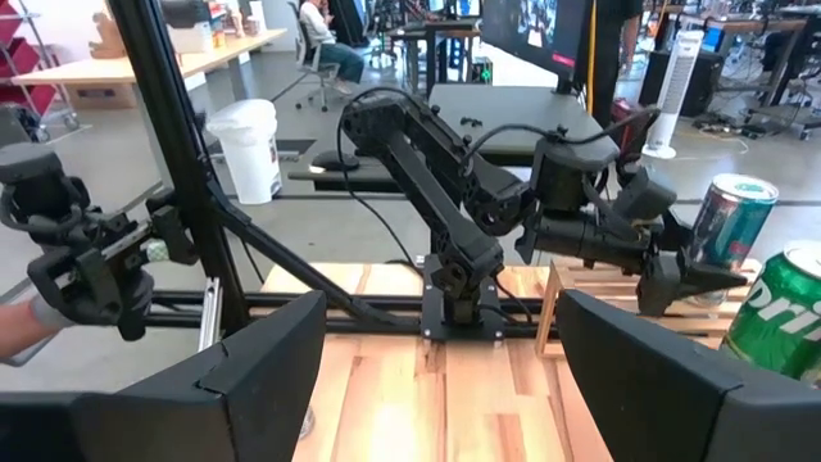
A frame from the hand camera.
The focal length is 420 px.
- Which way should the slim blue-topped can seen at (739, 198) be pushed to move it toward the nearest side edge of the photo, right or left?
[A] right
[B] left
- A
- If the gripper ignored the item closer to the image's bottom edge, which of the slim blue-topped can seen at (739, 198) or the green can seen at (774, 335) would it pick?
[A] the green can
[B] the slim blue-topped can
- B
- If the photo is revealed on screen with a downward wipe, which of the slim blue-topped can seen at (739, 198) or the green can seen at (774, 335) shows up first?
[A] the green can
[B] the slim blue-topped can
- B
